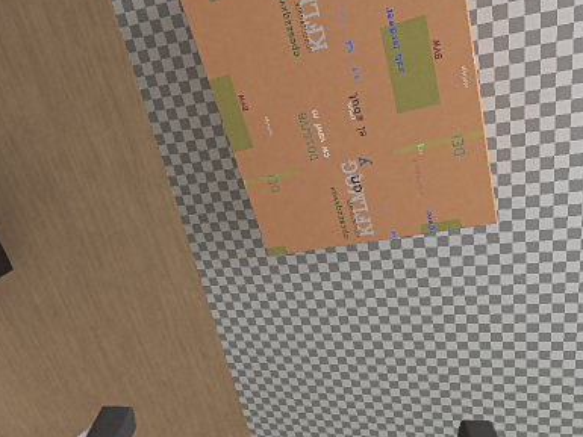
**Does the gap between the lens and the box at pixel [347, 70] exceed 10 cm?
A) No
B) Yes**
B

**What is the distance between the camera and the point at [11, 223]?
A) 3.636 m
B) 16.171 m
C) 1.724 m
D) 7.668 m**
C

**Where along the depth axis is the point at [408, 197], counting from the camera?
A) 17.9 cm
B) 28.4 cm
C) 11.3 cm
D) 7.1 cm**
B

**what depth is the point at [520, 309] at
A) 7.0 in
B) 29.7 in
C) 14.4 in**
C

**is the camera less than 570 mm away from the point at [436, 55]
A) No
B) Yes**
B

